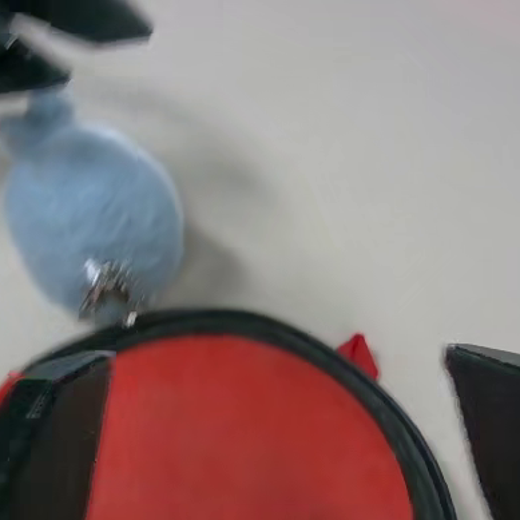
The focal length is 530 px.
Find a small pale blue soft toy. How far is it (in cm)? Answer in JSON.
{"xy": [94, 211], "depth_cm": 20.6}
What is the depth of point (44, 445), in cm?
6.9
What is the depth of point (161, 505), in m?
0.18
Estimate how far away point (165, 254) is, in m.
0.22
